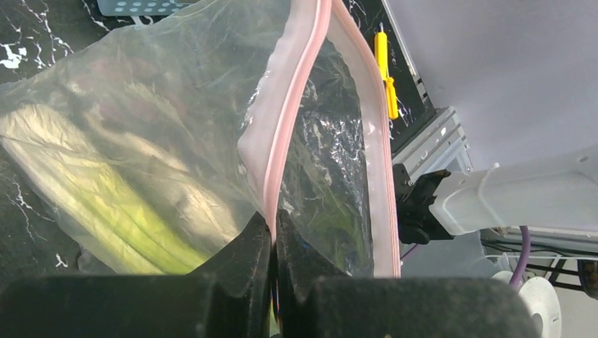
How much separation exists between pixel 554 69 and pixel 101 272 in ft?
2.21

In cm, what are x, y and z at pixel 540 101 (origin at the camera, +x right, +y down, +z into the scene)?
(39.1, -10.9, 59.4)

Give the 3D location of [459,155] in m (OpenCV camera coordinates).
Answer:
(0.323, -0.028, 0.729)

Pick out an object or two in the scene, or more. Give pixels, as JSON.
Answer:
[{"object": "pink zipper strip", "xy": [298, 79]}]

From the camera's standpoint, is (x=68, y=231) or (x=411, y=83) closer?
(x=68, y=231)

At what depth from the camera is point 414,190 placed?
47.9cm

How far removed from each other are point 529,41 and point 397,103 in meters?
0.21

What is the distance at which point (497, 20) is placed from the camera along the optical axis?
56.7 cm

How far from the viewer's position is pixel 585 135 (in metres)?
0.58

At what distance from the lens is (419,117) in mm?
662

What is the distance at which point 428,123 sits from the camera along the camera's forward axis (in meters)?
0.68

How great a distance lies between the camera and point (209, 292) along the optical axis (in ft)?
0.11

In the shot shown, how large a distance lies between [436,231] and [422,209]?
0.106 feet

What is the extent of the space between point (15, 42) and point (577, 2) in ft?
2.21

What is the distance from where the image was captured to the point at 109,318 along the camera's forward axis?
0.098 feet

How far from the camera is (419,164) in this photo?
0.66 meters

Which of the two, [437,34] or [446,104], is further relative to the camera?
[446,104]
